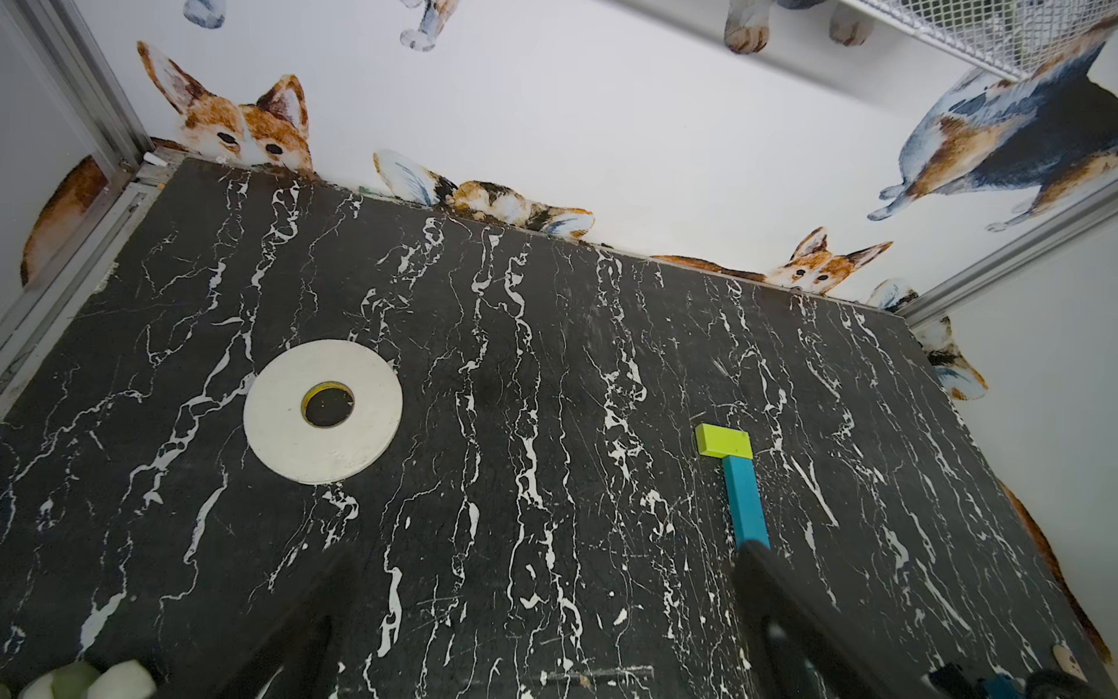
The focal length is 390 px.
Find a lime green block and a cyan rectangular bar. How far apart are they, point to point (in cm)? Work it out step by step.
Lime green block: at (720, 440), depth: about 43.0 cm
Cyan rectangular bar: at (747, 513), depth: about 39.3 cm
Offset across the image: about 6.1 cm
Depth offset = 43.0 - 39.3 = 3.7 cm
Distance = sqrt(offset across the image^2 + depth offset^2) = sqrt(6.1^2 + 3.7^2) = 7.1 cm
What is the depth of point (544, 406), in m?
0.408
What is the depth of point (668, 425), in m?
0.438
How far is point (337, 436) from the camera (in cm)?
33.0
